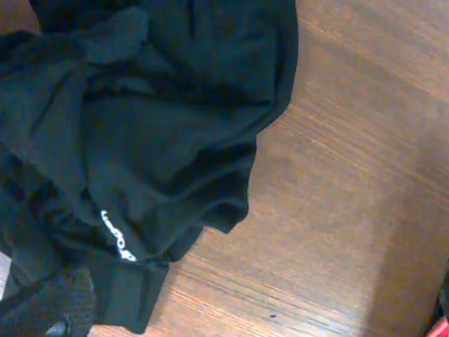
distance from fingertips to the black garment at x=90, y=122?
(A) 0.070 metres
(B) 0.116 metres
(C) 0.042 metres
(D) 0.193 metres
D
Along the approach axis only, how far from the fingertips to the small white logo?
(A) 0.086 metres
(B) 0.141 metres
B
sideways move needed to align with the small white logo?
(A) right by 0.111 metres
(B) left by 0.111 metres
B
